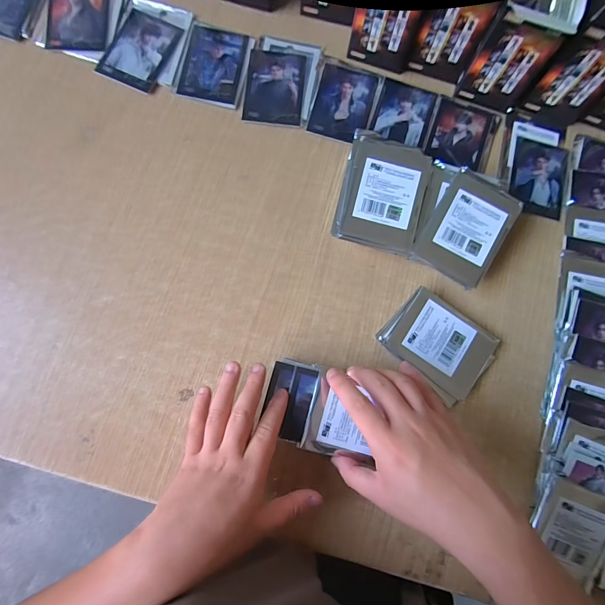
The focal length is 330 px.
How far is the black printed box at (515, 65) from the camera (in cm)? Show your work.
Endpoints: (535, 26), (475, 103)
Actual span ≈ 11.1 cm
Apparent span = √((535 − 475)² + (103 − 26)²) = 98 px
Distance = focal length × actual span / apparent span = 330 × 11.1 / 98 = 37.4 cm
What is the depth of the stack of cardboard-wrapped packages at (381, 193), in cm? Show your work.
Endpoints: (394, 143), (369, 246)
Actual span ≈ 11.9 cm
Apparent span = √((394 − 369)² + (246 − 143)²) = 106 px
Distance = focal length × actual span / apparent span = 330 × 11.9 / 106 = 37.0 cm
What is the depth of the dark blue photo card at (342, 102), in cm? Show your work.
Endpoints: (353, 68), (333, 139)
Actual span ≈ 8.9 cm
Apparent span = √((353 − 333)² + (139 − 68)²) = 74 px
Distance = focal length × actual span / apparent span = 330 × 8.9 / 74 = 39.7 cm
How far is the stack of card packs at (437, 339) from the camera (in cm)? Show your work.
Endpoints: (400, 307), (479, 379)
Actual span ≈ 11.7 cm
Apparent span = √((479 − 400)² + (379 − 307)²) = 107 px
Distance = focal length × actual span / apparent span = 330 × 11.7 / 107 = 36.1 cm
